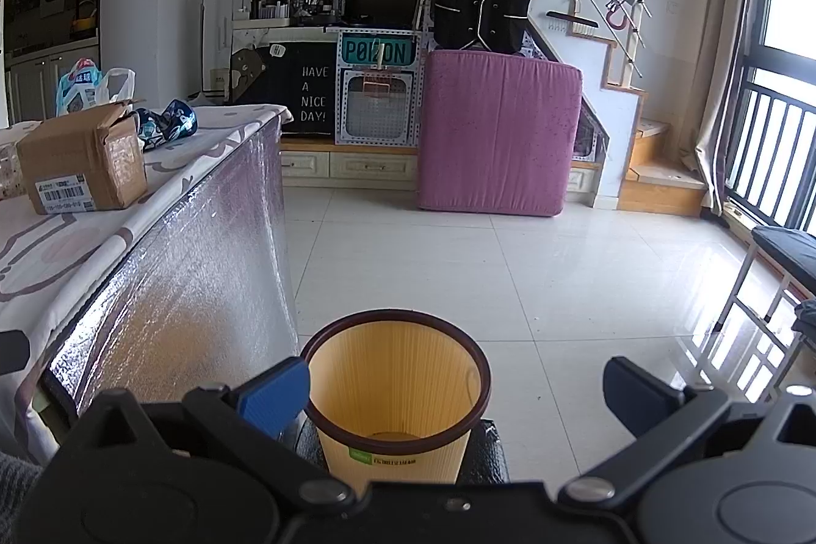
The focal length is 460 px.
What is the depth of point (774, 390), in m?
1.07
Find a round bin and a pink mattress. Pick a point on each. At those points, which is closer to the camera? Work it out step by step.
Round bin: pixel (401, 384), depth ≈ 71.5 cm
Pink mattress: pixel (499, 120), depth ≈ 202.2 cm
Comparison: 71.5 < 202.2
Closer to the camera: round bin
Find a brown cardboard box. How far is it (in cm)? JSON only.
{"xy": [79, 161], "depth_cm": 30.1}
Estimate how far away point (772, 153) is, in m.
2.17
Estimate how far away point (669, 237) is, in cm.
230.6
